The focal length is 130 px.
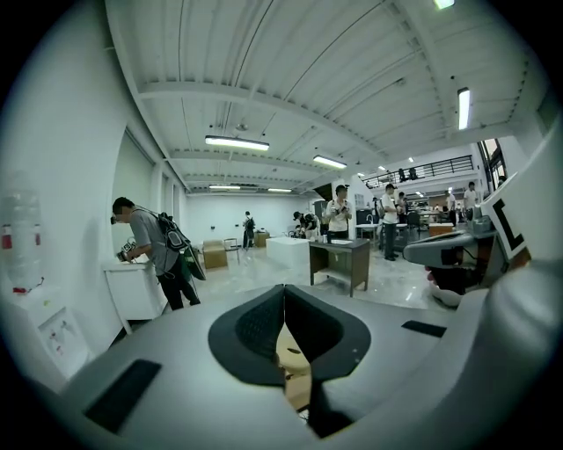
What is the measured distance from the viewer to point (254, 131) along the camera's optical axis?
2.31m

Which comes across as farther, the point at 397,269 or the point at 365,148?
the point at 365,148

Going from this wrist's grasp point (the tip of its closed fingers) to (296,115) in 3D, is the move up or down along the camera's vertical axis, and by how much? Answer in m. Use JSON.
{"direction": "up", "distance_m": 1.627}

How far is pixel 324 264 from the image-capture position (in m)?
2.23

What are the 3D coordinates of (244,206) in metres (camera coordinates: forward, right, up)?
(5.239, -1.548, 0.561)

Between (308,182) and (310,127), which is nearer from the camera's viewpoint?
(310,127)

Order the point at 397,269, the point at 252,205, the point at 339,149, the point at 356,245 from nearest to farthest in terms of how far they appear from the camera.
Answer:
the point at 356,245 < the point at 397,269 < the point at 339,149 < the point at 252,205

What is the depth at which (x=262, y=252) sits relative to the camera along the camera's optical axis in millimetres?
4819

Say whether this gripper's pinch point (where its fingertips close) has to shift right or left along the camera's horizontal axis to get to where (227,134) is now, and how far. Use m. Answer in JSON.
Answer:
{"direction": "left", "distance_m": 1.099}

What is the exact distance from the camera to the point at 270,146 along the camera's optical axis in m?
2.94

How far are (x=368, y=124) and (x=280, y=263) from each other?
3.83 m

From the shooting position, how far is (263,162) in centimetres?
343.6

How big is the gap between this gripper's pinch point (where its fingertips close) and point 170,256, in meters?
1.46

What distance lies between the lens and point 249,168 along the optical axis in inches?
162.08

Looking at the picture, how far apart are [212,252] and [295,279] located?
2226 millimetres

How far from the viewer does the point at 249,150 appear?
305.0 cm

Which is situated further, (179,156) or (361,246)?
(179,156)

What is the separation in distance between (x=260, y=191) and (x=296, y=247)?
311.6cm

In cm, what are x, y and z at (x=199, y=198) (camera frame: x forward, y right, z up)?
(455.4, -317.1, 83.0)

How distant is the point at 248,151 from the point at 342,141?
2.34 meters

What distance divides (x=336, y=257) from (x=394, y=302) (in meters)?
1.01

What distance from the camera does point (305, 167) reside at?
13.555 feet

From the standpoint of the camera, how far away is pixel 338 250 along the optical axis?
1.63 meters

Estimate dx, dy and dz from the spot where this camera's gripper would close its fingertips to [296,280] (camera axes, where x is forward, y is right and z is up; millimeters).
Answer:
(2209, 261, -1078)

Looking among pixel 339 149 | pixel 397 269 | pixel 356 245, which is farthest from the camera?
pixel 339 149

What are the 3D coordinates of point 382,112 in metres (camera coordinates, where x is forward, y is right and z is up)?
(1.662, 1.815, 1.951)

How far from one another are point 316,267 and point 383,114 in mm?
3084
